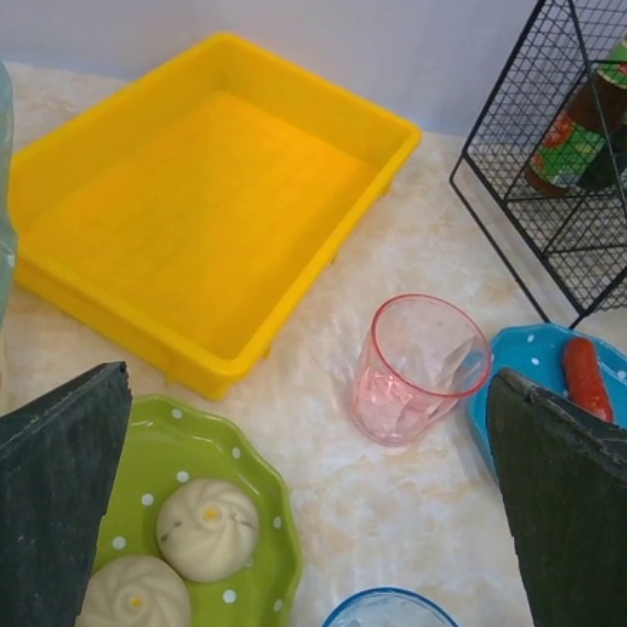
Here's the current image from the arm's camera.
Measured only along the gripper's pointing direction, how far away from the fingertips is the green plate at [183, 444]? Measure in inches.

approximately 4.3in

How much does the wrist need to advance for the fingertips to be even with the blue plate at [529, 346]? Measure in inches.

approximately 9.3in

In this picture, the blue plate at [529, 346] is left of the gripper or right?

right

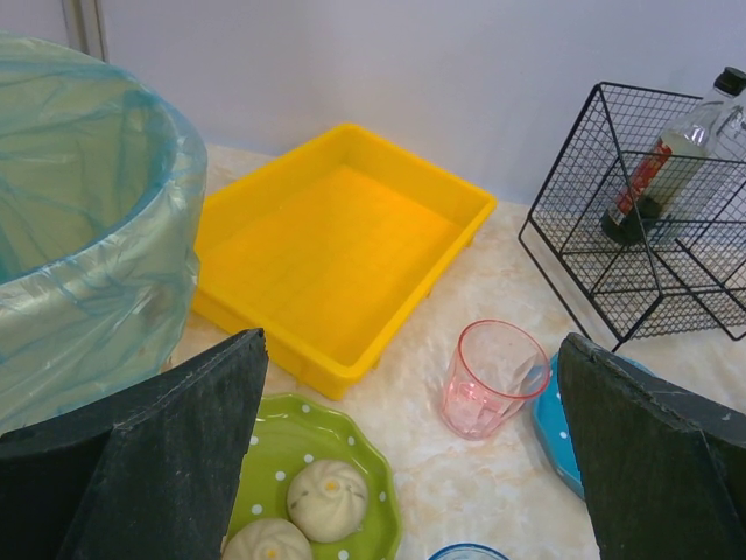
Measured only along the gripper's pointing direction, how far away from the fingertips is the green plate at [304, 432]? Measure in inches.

approximately 3.7in

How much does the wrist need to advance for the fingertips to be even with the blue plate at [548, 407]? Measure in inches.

approximately 5.8in

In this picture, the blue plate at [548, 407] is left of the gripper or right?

right

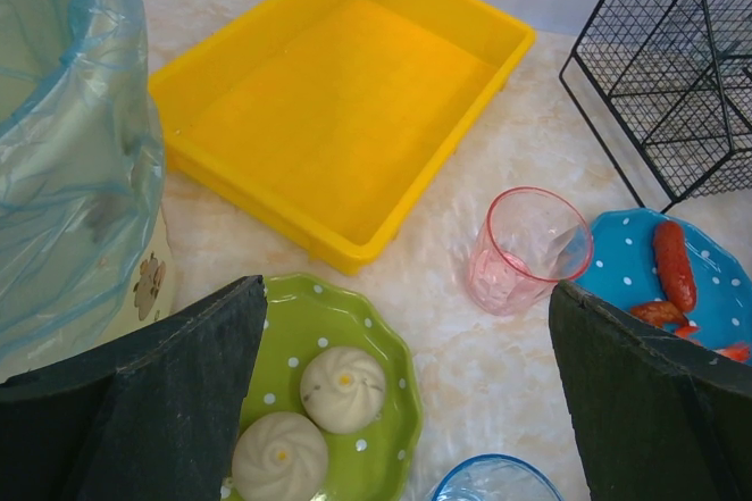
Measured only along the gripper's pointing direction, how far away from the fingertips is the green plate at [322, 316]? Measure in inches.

approximately 4.4in

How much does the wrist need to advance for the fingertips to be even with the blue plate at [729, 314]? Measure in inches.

approximately 6.1in

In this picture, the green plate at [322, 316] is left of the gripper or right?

left

